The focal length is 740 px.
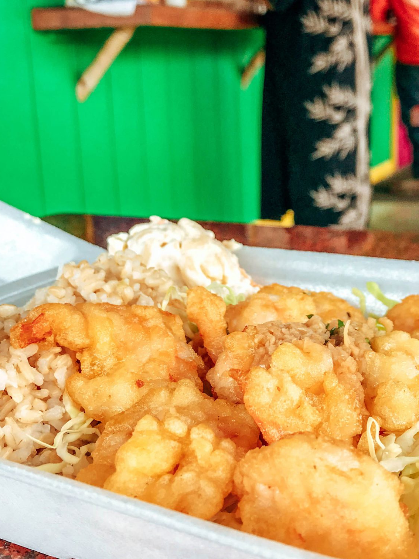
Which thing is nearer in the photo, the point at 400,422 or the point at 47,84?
the point at 400,422

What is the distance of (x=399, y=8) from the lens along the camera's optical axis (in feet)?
14.7

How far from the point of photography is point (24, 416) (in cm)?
67

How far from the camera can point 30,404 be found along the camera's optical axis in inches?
26.9

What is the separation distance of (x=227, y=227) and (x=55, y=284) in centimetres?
78

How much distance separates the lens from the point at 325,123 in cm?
298

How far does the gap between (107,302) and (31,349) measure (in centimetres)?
14

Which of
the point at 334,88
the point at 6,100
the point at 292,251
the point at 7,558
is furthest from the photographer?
the point at 334,88

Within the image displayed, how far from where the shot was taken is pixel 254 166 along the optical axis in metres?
3.85

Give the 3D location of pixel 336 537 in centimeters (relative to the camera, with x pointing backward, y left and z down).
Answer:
(-49, -8, 17)

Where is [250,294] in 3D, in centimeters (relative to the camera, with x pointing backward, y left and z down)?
(-104, -6, 2)

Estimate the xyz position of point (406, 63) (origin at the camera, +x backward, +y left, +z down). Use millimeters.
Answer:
(-4657, -1261, -1383)

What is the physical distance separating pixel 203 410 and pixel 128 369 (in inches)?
3.8

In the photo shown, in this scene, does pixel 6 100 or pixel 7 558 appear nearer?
pixel 7 558

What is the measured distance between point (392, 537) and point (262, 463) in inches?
3.8

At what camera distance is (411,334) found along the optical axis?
0.86 meters

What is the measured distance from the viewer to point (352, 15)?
2936 mm

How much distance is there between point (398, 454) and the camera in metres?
0.64

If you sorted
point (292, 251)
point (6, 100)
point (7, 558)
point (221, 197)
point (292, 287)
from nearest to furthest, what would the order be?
point (7, 558) → point (292, 287) → point (292, 251) → point (6, 100) → point (221, 197)

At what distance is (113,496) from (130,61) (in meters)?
2.57

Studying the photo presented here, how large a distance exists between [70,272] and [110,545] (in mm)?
425

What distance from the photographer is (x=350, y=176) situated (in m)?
3.13

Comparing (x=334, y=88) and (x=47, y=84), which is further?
(x=334, y=88)
